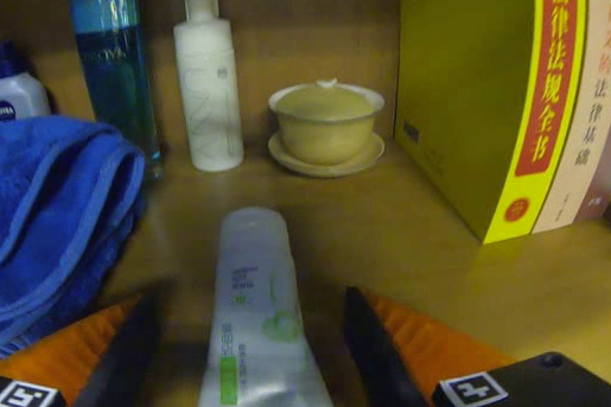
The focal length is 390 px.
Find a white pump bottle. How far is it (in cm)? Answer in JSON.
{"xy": [207, 70], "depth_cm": 28.3}
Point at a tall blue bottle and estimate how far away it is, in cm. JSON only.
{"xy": [115, 58], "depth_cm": 26.7}
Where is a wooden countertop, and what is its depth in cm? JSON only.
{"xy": [430, 242], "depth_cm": 21.7}
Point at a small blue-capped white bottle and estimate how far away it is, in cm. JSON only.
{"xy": [12, 90], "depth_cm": 28.5}
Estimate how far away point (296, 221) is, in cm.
25.4
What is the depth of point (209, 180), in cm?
31.5
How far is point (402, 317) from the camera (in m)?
0.116
